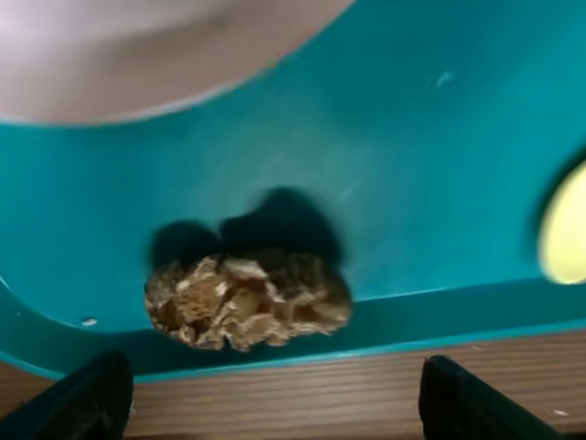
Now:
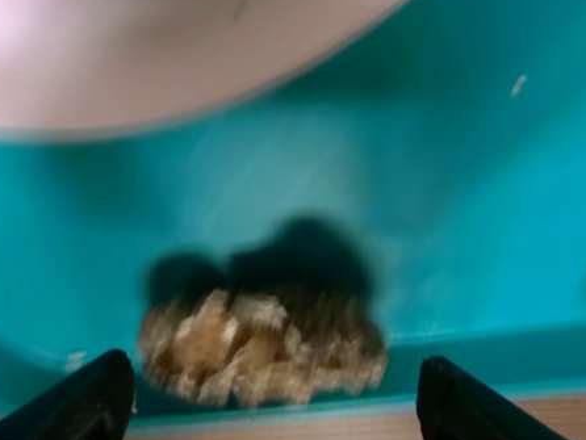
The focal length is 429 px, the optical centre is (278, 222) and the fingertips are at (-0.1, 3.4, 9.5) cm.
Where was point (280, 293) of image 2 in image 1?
[259, 258]
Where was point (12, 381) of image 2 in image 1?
[36, 339]
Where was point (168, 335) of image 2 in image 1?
[167, 297]
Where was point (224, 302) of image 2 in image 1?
[212, 268]
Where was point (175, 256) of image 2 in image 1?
[174, 224]
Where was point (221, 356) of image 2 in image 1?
[213, 311]
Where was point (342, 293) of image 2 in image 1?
[309, 255]
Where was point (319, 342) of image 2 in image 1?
[291, 295]
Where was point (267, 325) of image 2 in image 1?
[249, 284]
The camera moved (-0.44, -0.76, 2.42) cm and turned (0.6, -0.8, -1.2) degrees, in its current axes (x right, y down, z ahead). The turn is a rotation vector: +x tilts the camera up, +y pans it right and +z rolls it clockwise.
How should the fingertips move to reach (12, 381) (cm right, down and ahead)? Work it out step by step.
Same point in image 1: (36, 339)
Lens distortion: small
Without the rotation = (36, 339) rotated by (-0.6, 0.8, 1.2) degrees = (41, 338)
Parallax in y = 338 - 381 = -43 px
Pixels from centre = 338 - 222 = 116 px
Depth = (focal length × move down - pixels from centre × move ahead) / parallax = (429 × (-0.76) - 116 × 2.42) / (-43) = (-326.04 - 280.72) / (-43) = -606.76 / (-43) = 14.1 cm
Right of the camera ≈ -8.9 cm
Down from the camera ≈ 5.3 cm
From the fingertips = (right, down, depth) - fingertips = (-8.9, 5.3, 14.1) - (-0.1, 3.4, 9.5) = (-8.8, 1.9, 4.6) cm
Would closing now pinch that exact spot? no
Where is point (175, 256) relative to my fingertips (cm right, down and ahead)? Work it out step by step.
Same point in image 1: (174, 224)
Lens distortion: small
Without the rotation = (174, 224) rotated by (-0.6, 0.8, 1.2) degrees = (180, 226)
Parallax in y = 226 - 256 = -30 px
Pixels from centre = 226 - 222 = 4 px
Depth = (focal length × move down - pixels from centre × move ahead) / parallax = (429 × (-0.76) - 4 × 2.42) / (-30) = (-326.04 - 9.68) / (-30) = -335.72 / (-30) = 11.2 cm
Right of the camera = (x - centre x) × depth / focal length = (175 - 278) × 11.2 / 429 = -2.7 cm
Down from the camera = (y - centre y) × depth / focal length = (256 - 222) × 11.2 / 429 = 0.9 cm
From the fingertips = (right, down, depth) - fingertips = (-2.7, 0.9, 11.2) - (-0.1, 3.4, 9.5) = (-2.6, -2.5, 1.7) cm
Would closing now pinch that exact spot? no
